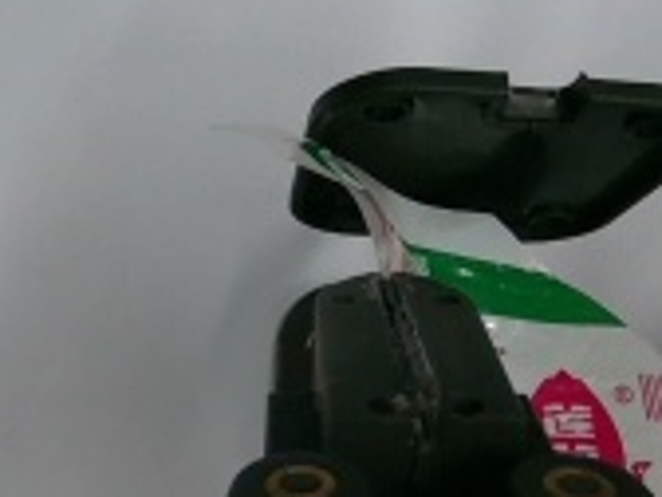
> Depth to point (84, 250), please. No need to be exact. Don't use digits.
twenty-nine centimetres
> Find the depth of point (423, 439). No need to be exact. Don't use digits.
eight centimetres
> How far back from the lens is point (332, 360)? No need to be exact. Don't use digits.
ten centimetres
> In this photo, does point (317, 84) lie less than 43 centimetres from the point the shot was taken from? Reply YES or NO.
YES
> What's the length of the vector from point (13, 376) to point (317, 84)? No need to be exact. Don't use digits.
fourteen centimetres
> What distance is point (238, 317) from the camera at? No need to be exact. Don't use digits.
thirty centimetres
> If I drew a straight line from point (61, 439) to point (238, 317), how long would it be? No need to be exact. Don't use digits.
seven centimetres
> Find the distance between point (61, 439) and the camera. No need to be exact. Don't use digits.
twenty-nine centimetres
